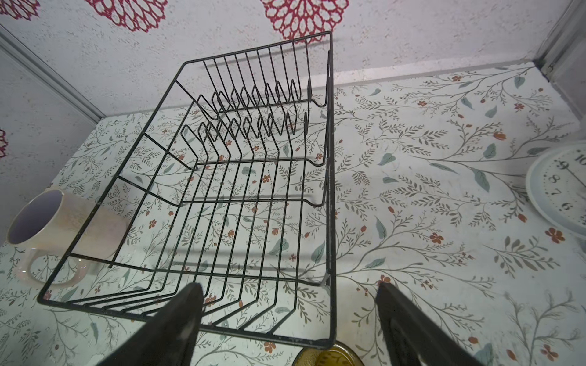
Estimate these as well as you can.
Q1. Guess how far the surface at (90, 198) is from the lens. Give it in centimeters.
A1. About 47.8 centimeters.

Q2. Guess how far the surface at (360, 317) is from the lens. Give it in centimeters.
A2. About 25.0 centimeters.

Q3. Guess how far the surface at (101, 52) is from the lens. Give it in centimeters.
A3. About 52.2 centimeters.

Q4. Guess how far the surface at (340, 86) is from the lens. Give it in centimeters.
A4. About 48.9 centimeters.

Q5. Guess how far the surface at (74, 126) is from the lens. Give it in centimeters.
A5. About 65.0 centimeters.

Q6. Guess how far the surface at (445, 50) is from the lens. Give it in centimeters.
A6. About 43.2 centimeters.

